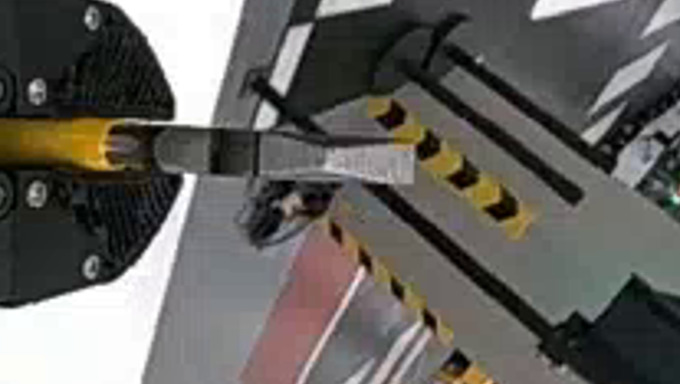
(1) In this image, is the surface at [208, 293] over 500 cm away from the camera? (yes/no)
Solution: no
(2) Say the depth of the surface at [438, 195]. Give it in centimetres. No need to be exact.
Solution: 281 cm
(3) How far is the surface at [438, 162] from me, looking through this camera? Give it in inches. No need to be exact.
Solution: 110 in
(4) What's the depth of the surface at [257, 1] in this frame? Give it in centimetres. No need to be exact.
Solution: 190 cm
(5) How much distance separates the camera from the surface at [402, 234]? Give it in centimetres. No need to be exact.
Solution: 297 cm
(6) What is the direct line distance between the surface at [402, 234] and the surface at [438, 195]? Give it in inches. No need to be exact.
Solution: 10 in
